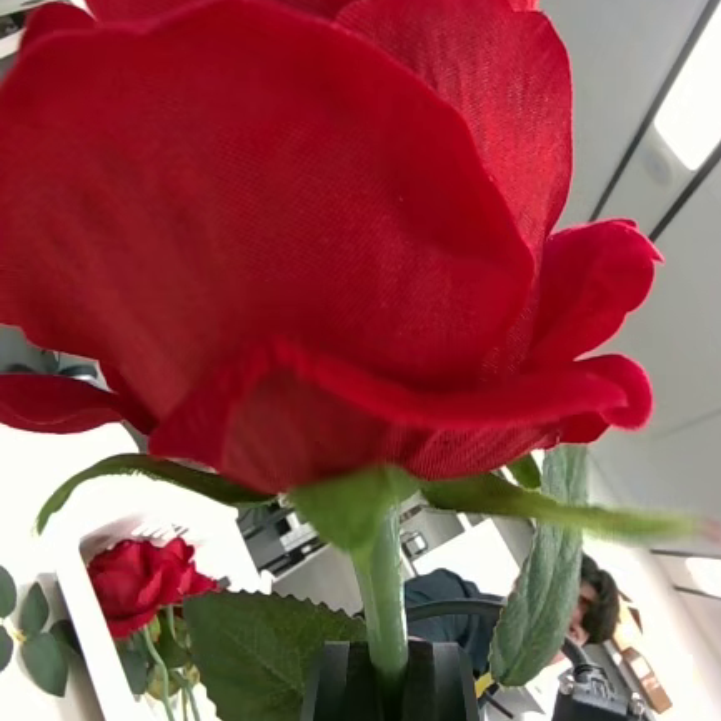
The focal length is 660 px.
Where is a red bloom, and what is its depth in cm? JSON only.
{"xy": [132, 585], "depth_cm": 57.7}
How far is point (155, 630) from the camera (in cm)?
61.3
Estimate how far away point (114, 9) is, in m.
0.078
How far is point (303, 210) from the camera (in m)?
0.073
